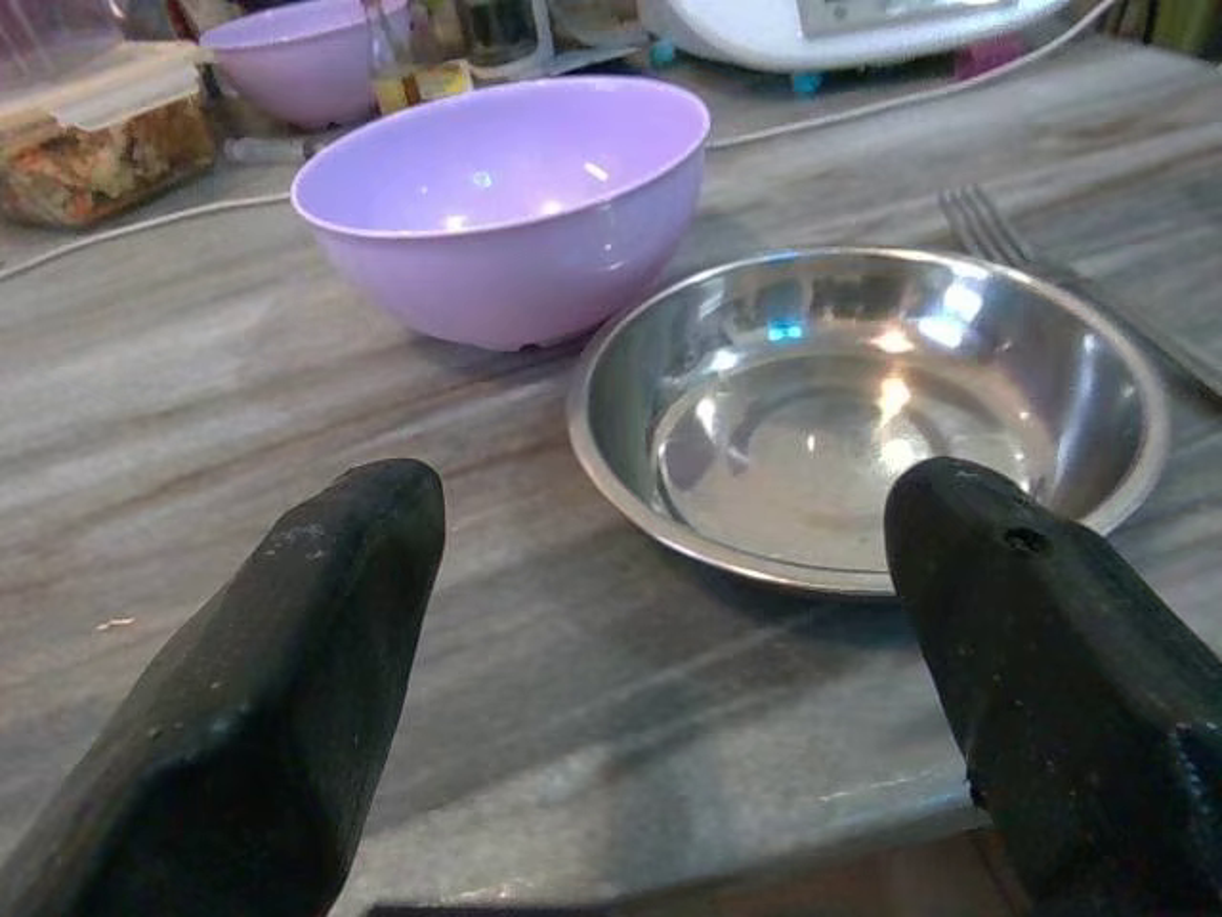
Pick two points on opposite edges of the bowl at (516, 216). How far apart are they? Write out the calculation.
Actual size ≈ 11.5 cm
Edge pixels: (324, 244), (700, 190)
Size in pixels = √((700 − 324)² + (244 − 190)²) = 380 px
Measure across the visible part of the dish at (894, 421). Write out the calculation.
Actual size ≈ 13.7 cm
Edge pixels: (568, 421), (1171, 421)
Size in pixels = 1171 − 568 = 603 px
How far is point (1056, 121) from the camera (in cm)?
37.7
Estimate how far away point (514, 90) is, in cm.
31.1
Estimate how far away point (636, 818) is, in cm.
14.9
